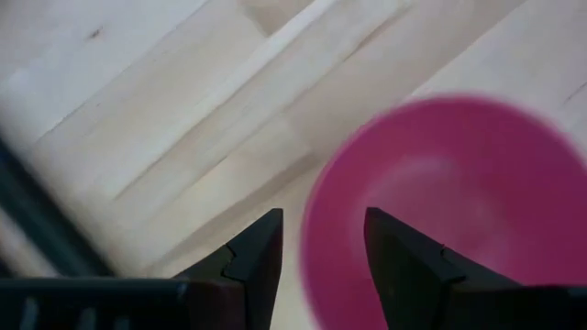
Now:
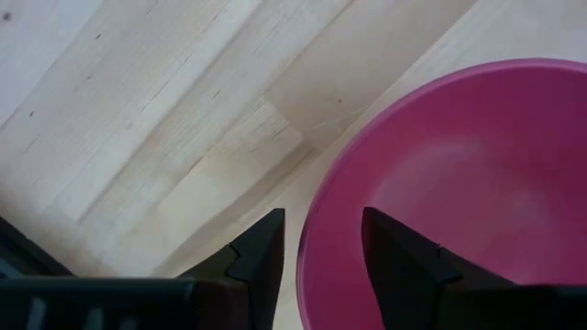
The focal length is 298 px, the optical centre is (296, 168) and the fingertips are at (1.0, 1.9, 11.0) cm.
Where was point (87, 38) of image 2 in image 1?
[155, 53]
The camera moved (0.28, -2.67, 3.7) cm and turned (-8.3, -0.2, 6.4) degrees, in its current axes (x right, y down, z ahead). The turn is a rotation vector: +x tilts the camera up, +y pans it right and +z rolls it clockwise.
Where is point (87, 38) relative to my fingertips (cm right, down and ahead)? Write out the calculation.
In image 1: (155, 53)
Lens distortion: small
Without the rotation = (155, 53) rotated by (8.3, 0.2, -6.4) degrees = (132, 19)
Parallax in x = 132 - 87 = 45 px
Pixels from centre = 132 - 296 = -164 px
Depth = (focal length × move right - pixels from centre × move ahead) / parallax = (298 × 0.28 - (-164) × 3.7) / 45 = (83.44 - (-606.8)) / 45 = 690.24 / 45 = 15.3 cm
Right of the camera ≈ -10.9 cm
Down from the camera ≈ -6.7 cm
Offset = (right, down, depth) - fingertips = (-10.9, -6.7, 15.3) - (1.0, 1.9, 11.0) = (-11.9, -8.6, 4.3) cm
Between the fingers? no
